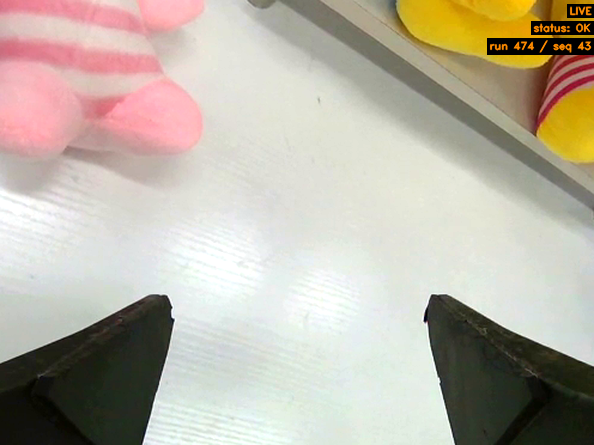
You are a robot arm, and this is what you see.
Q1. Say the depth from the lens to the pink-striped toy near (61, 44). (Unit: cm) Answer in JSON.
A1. {"result_cm": 19.7}

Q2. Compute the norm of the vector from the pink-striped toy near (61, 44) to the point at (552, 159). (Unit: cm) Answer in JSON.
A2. {"result_cm": 36.7}

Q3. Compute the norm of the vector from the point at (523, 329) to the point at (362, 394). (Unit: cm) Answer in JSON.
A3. {"result_cm": 20.7}

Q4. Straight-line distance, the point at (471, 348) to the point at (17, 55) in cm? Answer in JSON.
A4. {"result_cm": 19.4}

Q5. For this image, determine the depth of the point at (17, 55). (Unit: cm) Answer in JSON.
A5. {"result_cm": 18.9}

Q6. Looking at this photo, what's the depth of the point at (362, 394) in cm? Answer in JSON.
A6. {"result_cm": 34.3}

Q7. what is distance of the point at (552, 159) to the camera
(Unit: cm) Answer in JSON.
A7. {"result_cm": 39.0}

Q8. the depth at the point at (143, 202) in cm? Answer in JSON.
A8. {"result_cm": 27.4}

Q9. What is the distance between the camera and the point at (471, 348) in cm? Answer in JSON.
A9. {"result_cm": 10.8}

